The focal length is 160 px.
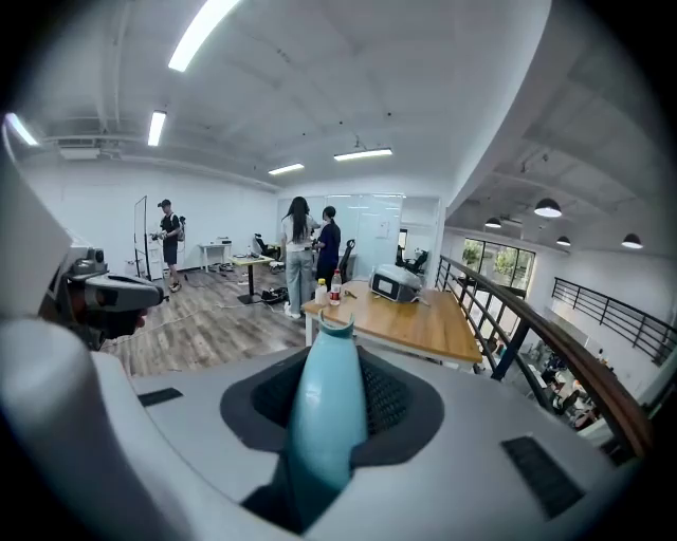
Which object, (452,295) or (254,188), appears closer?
(452,295)

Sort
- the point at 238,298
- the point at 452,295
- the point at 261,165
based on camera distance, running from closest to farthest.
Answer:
the point at 452,295 → the point at 238,298 → the point at 261,165

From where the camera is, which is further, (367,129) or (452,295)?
(367,129)

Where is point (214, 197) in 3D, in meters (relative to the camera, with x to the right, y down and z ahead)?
(-3.666, -2.151, 3.796)

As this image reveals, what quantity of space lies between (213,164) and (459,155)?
225.95 inches

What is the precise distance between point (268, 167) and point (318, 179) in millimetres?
1922

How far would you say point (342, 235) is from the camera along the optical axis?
181.82 inches

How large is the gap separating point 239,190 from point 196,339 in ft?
15.824

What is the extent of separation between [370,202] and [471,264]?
4682mm

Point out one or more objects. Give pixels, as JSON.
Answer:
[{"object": "handle", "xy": [326, 423]}]

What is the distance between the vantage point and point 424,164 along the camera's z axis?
10.357 ft

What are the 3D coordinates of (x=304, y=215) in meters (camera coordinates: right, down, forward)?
(-0.433, -0.706, 1.986)

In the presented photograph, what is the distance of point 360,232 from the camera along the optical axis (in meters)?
4.355

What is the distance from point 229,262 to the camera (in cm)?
464.5

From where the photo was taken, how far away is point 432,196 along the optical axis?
3.266 m

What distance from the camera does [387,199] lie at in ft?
12.719

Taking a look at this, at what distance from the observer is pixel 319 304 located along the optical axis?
3.288 feet

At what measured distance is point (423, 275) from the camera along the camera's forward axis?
483.8 centimetres
